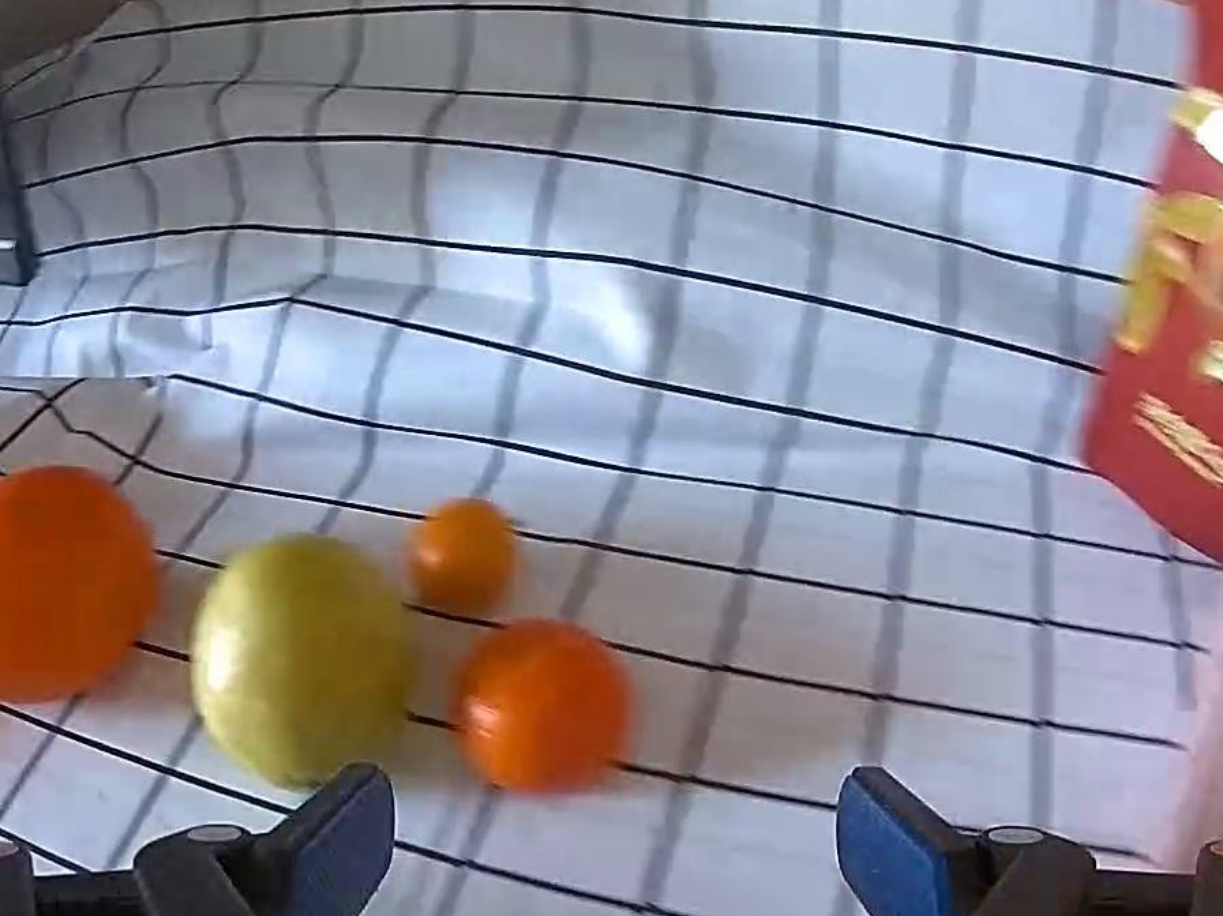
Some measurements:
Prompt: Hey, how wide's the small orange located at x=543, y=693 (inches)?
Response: Approximately 1.7 in.

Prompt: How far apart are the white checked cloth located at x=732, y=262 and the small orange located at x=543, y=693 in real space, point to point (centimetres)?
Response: Best guess: 16.7 cm.

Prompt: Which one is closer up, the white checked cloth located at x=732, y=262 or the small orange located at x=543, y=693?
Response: The small orange.

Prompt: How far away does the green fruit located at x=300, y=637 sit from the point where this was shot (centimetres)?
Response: The green fruit located at x=300, y=637 sits about 23.7 cm away.

